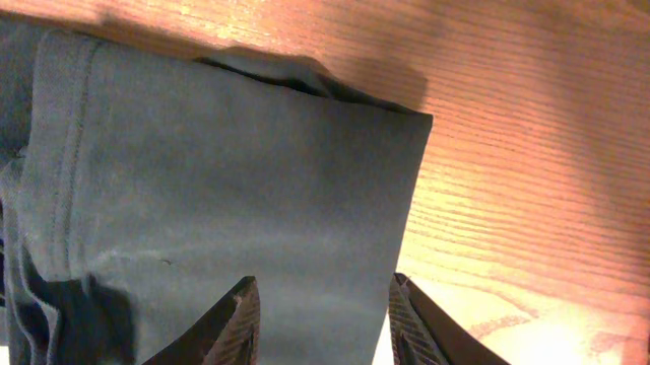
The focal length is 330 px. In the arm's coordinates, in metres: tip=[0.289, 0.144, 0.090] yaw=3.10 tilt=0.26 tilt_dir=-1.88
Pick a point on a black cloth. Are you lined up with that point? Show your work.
Black cloth: pixel (215, 170)
Spot straight below the gripper: (310, 212)
Offset right in the image ≈ -0.053 m
Offset up in the image ≈ 0.024 m
Image right, in the arm's axes = (cos(yaw), sin(yaw)) = (cos(3.10), sin(3.10)) = (-0.999, 0.042)
Image up, in the arm's axes = (-sin(yaw), cos(yaw)) = (-0.042, -0.999)
Move = offset right × image right + offset up × image up = -0.053 × (-0.999, 0.042) + 0.024 × (-0.042, -0.999) = (0.052, -0.026) m
New position = tip + move = (0.289, 0.144) + (0.052, -0.026) = (0.341, 0.118) m
Distance to move = √(0.052² + (-0.026)²) = 0.058 m
Lined up (within 0.02 m)? 0.058 ≥ 0.02, so no
